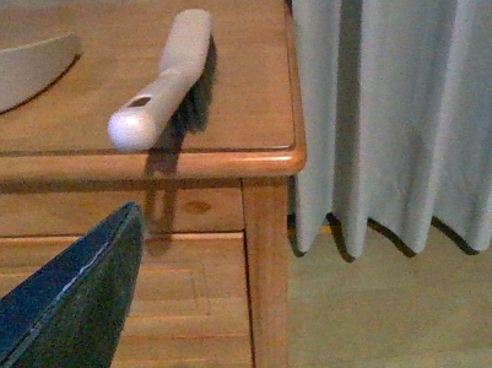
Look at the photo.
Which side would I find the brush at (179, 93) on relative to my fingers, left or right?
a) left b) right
a

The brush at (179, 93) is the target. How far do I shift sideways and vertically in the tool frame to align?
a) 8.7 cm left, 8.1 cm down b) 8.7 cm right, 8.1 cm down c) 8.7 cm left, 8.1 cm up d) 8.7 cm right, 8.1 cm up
a

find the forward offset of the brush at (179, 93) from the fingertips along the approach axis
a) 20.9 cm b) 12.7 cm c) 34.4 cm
a

